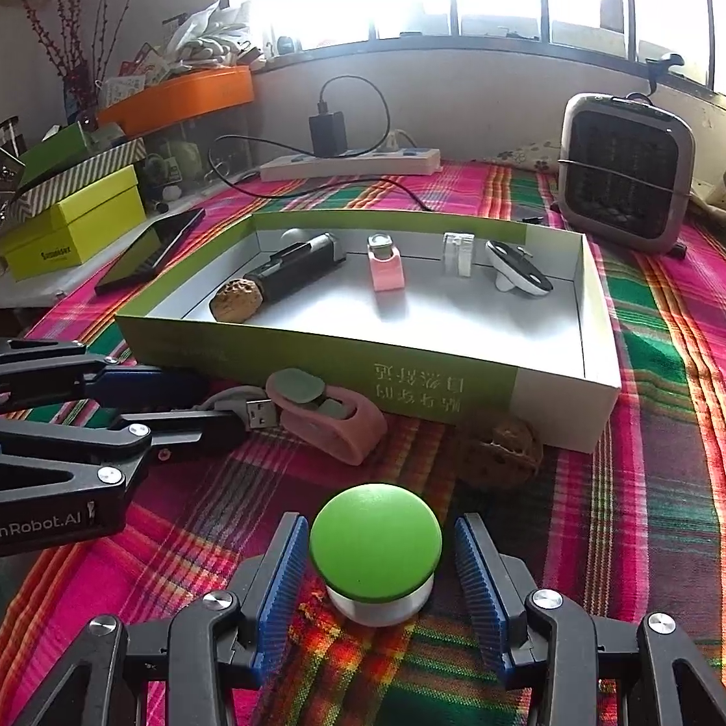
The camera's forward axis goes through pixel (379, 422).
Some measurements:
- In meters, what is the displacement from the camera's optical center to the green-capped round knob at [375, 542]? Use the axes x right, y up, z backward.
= (0.000, -0.029, -0.096)
